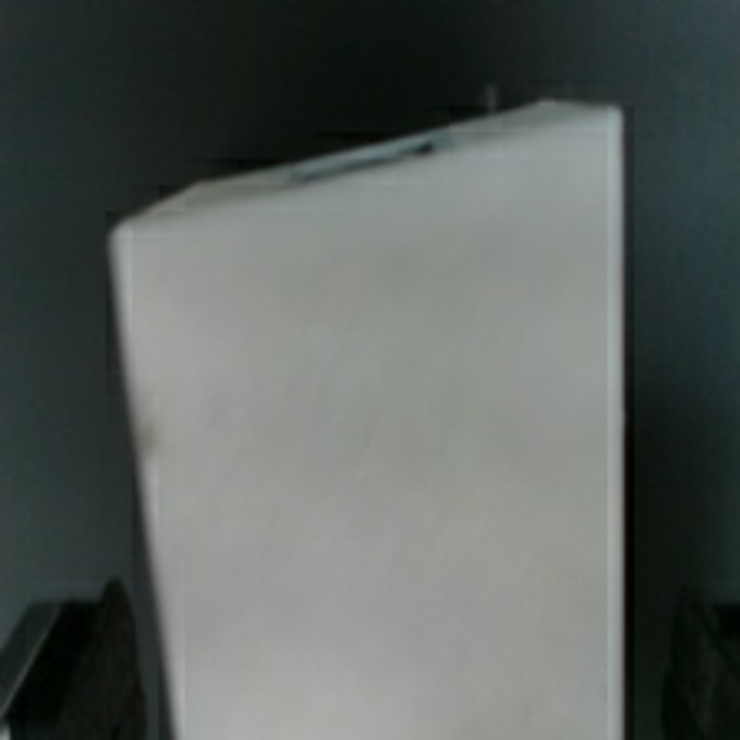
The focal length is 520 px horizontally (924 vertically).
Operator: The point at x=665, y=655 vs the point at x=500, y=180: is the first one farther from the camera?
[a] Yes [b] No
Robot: a
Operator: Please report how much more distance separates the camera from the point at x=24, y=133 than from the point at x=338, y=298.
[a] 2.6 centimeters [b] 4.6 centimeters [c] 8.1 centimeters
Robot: a
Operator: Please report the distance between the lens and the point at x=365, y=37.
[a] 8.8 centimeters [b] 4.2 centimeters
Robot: a
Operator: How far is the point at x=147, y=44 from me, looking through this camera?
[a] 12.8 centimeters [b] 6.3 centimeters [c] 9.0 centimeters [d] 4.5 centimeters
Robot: c
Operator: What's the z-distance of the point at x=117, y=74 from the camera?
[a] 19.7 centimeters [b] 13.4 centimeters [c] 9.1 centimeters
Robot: c
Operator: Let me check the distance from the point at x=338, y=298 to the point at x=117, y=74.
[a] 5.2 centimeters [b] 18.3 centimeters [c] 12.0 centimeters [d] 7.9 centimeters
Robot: a
